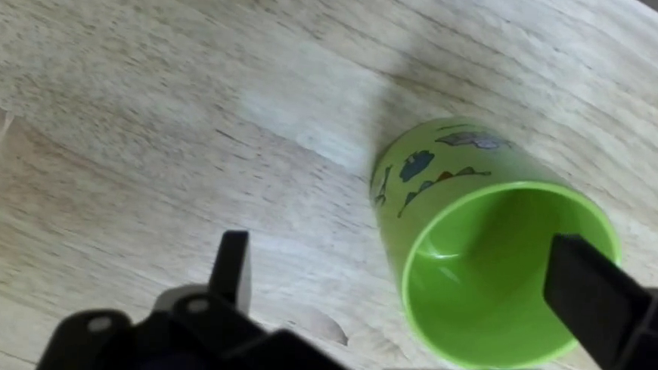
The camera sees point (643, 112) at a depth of 30 centimetres.
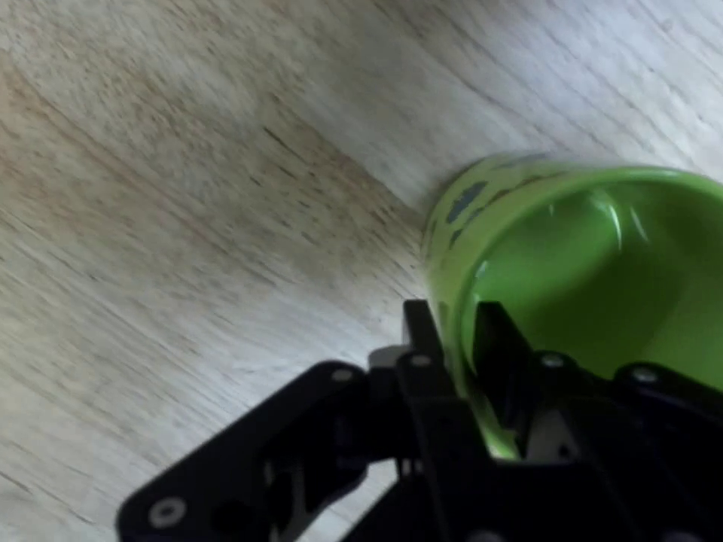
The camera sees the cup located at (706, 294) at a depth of 18 centimetres.
